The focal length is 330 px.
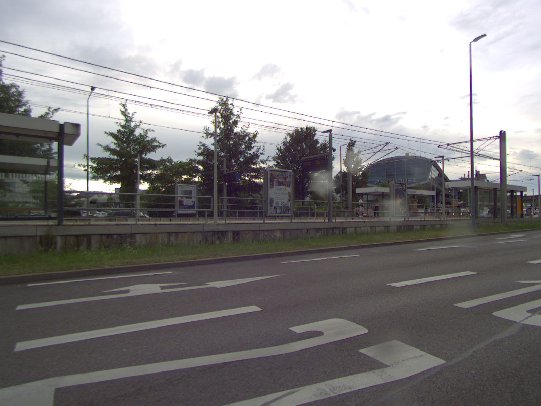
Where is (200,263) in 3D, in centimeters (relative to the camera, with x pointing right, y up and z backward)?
(-183, -150, -856)

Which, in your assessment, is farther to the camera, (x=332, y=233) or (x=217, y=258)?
(x=332, y=233)

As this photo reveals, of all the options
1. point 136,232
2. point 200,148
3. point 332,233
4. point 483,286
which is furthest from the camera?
point 200,148

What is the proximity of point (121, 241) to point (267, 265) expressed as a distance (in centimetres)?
456

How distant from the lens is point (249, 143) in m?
39.4

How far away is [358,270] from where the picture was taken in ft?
26.0

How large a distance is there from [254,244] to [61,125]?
6559 millimetres

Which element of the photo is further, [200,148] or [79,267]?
[200,148]

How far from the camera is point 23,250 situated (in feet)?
27.3

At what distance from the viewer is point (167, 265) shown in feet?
26.6

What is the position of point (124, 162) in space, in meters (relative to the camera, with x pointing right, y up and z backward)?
(-14.31, 3.83, -32.30)

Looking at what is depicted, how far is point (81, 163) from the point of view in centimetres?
2993

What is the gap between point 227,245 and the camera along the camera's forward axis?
10602 mm

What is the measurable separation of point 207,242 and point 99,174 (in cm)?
2557

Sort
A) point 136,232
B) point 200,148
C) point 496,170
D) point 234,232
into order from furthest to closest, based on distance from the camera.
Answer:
point 200,148 → point 496,170 → point 234,232 → point 136,232

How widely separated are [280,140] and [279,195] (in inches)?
1327

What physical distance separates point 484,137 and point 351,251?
76.5 feet

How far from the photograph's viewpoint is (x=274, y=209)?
44.6 ft

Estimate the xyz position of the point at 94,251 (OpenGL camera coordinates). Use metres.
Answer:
(-4.68, -1.22, -8.69)

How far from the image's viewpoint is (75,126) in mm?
9135

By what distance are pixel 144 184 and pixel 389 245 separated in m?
35.5

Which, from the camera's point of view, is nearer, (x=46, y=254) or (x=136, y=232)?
(x=46, y=254)

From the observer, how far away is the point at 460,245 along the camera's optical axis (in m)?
13.4
